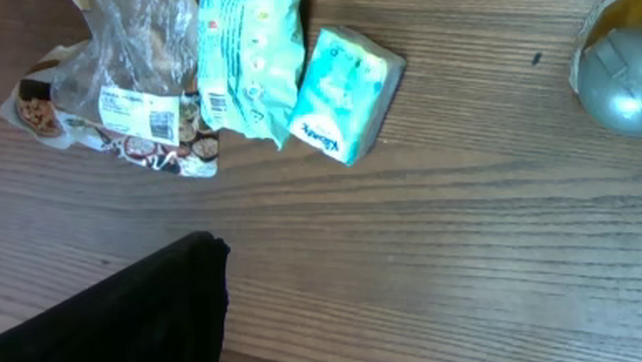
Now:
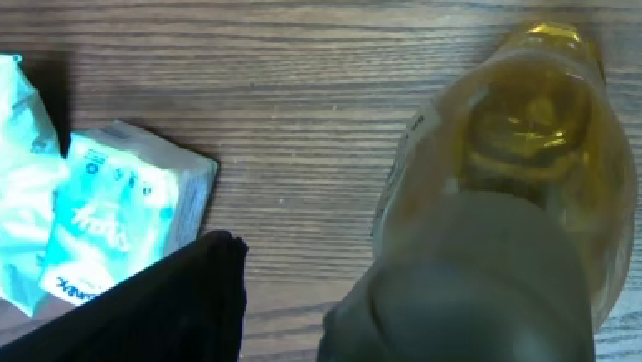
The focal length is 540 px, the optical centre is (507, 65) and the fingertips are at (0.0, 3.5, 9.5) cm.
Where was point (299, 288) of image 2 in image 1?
[450, 154]
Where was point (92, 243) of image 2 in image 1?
[326, 102]
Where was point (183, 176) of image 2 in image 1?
[389, 64]
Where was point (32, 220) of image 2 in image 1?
[283, 86]
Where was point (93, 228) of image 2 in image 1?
[329, 92]
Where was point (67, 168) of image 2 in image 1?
[316, 51]
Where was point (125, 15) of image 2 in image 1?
out of view
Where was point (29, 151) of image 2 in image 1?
[289, 39]
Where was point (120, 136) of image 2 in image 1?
[349, 35]
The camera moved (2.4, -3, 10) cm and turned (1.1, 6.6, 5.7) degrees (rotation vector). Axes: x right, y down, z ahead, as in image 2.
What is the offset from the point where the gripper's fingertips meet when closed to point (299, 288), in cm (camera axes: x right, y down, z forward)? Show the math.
Same point in image 1: (450, 154)
Lens distortion: small
Without the rotation = (450, 154) rotated by (-1.1, -6.6, -5.7) degrees = (396, 175)
Parallax in y = 175 - 288 = -113 px
Pixels from centre = 175 - 65 = 110 px
Depth = (focal length × move down - pixels from centre × move ahead) / parallax = (540 × (-3) - 110 × 10) / (-113) = (-1620 - 1100) / (-113) = -2720 / (-113) = 24.1 cm
Right of the camera = (x - centre x) × depth / focal length = (299 - 507) × 24.1 / 540 = -9.3 cm
Down from the camera = (y - centre y) × depth / focal length = (288 - 65) × 24.1 / 540 = 10.0 cm
Offset = (right, down, depth) - fingertips = (-9.3, 10.0, 24.1) - (0.0, 3.5, 9.5) = (-9.3, 6.5, 14.6) cm
Between the fingers? no
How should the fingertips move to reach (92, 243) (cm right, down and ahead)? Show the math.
Same point in image 1: (326, 102)
Lens distortion: small
Without the rotation = (326, 102) rotated by (-1.1, -6.6, -5.7) degrees = (259, 136)
Parallax in x = 259 - 92 = 167 px
Pixels from centre = 259 - 507 = -248 px
Depth = (focal length × move right - pixels from centre × move ahead) / parallax = (540 × 2.4 - (-248) × 10) / 167 = (1296 - (-2480)) / 167 = 3776 / 167 = 22.6 cm
Right of the camera ≈ -17.6 cm
Down from the camera ≈ 7.5 cm
Offset = (right, down, depth) - fingertips = (-17.6, 7.5, 22.6) - (0.0, 3.5, 9.5) = (-17.6, 4.0, 13.1) cm
Between the fingers? no
